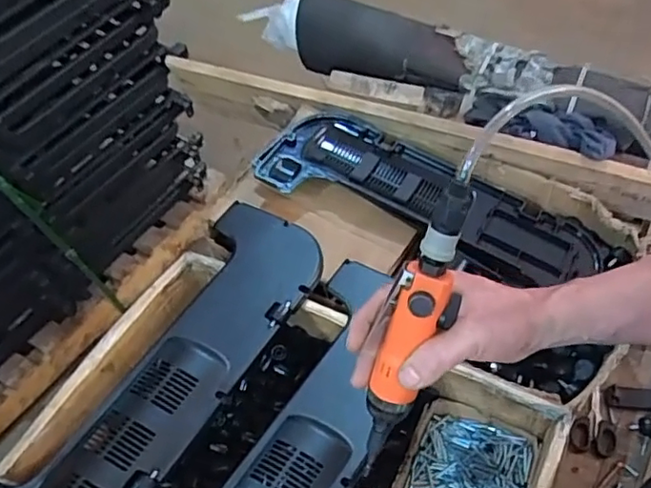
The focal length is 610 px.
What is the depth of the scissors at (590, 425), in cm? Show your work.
Opposite edges: (599, 390), (599, 459)
Physical size parallel to the image plane ≈ 10.1 cm
Apparent size = 459 − 390 = 69 px
Distance = focal length × physical size ÷ apparent size = 610 × 10.1 ÷ 69 = 89.3 cm
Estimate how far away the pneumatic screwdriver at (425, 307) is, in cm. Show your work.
Opposite edges: (472, 191), (363, 465)
Physical size parallel to the image plane ≈ 23.4 cm
Apparent size = √((472 − 363)² + (465 − 191)²) = 295 px
Distance = focal length × physical size ÷ apparent size = 610 × 23.4 ÷ 295 = 48.4 cm
